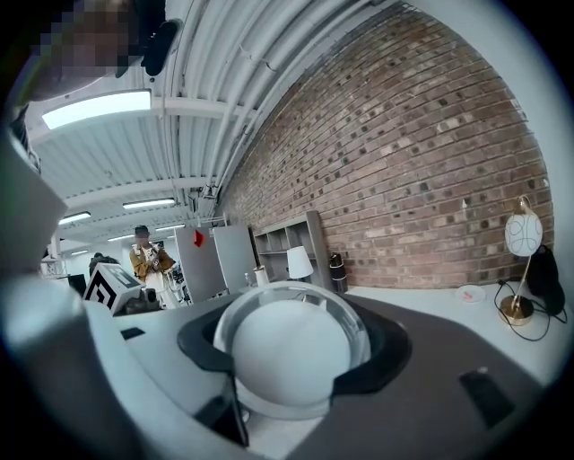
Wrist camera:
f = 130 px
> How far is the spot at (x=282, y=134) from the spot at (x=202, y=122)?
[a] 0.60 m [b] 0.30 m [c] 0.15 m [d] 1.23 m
[d]
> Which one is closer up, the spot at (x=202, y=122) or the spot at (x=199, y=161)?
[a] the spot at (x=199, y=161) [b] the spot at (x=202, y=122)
[b]
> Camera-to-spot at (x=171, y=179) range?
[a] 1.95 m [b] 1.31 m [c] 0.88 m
[a]
